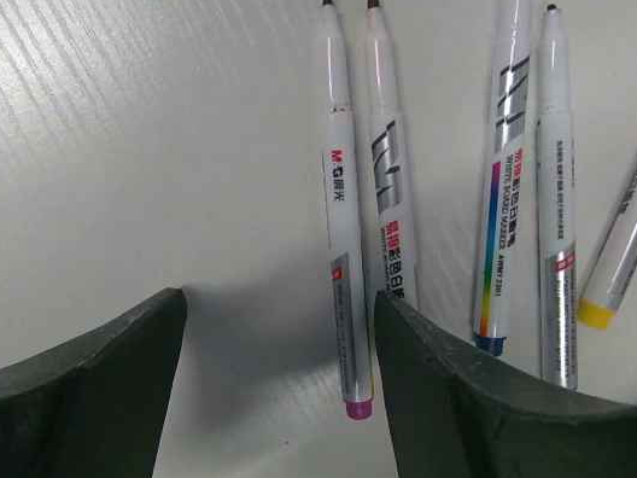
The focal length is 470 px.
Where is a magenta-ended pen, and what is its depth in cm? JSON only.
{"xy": [343, 240], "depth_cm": 14.8}
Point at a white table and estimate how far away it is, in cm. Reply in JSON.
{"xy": [93, 95], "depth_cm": 13.5}
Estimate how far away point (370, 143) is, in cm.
14.2
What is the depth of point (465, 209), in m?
0.151
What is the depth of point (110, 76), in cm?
13.5
